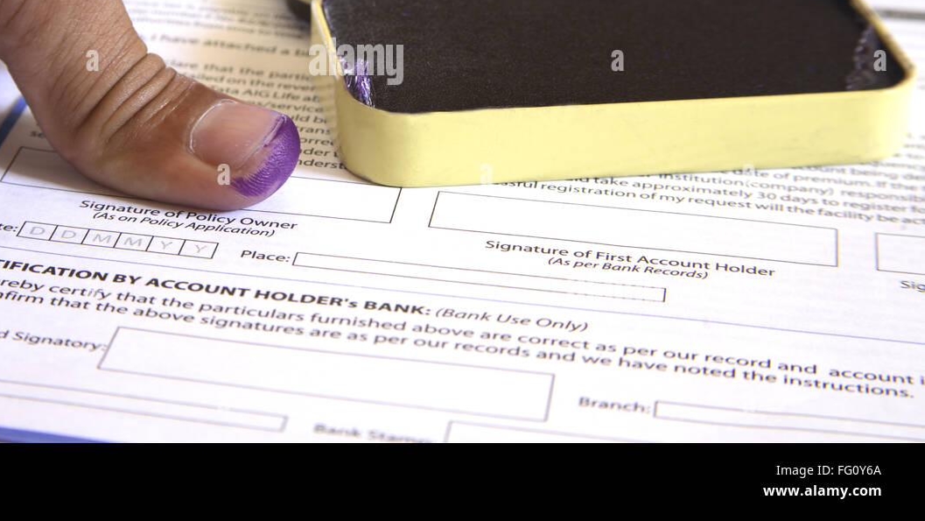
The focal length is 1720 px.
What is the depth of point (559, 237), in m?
0.269
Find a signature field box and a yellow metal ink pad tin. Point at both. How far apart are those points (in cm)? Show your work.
Signature field box: pixel (332, 374), depth ≈ 24.4 cm
Yellow metal ink pad tin: pixel (595, 9), depth ≈ 29.5 cm
Offset in the image plane ≈ 7.1 cm
Depth offset = 29.5 − 24.4 = 5.1 cm
Total distance = √(offset in the image plane² + depth offset²) = √(7.1² + 5.1²) = 8.7 cm
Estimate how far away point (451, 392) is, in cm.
24.1
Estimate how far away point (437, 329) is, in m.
0.251
